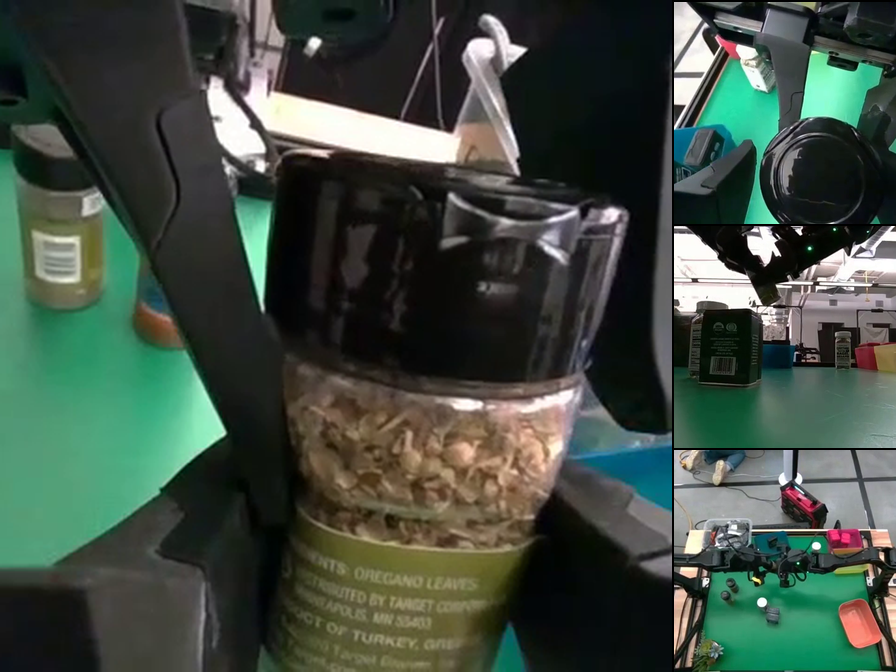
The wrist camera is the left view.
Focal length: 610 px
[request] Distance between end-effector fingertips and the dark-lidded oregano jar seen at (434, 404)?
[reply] 4.4 cm
